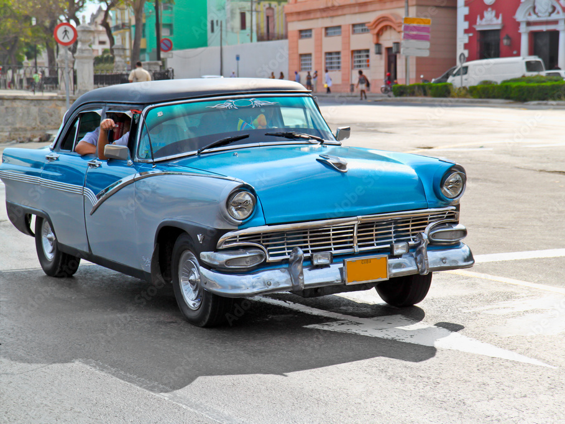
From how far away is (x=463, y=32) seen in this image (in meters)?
49.0

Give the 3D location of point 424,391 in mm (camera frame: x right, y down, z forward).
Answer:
(749, 943, 4081)

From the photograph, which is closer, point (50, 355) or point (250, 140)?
point (50, 355)

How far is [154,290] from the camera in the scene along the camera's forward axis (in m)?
6.59

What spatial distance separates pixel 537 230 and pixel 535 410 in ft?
18.8

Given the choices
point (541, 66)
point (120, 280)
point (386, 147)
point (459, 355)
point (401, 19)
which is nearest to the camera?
point (459, 355)

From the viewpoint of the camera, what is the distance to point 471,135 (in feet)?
66.4

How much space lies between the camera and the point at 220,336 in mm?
5138

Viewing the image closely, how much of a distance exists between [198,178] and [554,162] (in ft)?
37.9

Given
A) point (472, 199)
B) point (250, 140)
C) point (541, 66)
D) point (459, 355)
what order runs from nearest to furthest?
point (459, 355) < point (250, 140) < point (472, 199) < point (541, 66)

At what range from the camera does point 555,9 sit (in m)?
43.5

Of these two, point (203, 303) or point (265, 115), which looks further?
point (265, 115)

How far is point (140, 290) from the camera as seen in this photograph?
264 inches

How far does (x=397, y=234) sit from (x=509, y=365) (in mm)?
1273

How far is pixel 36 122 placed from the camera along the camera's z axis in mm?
25329

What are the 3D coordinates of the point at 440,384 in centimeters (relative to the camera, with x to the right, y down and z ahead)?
(85, 93, 418)

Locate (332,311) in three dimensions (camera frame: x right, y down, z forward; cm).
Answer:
(37, 74, 584)

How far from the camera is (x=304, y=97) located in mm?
6545

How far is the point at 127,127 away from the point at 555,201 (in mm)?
7206

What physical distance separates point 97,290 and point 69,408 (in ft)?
9.28

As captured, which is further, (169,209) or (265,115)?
(265,115)

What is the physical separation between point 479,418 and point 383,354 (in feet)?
3.53

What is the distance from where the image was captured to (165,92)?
5.95 m
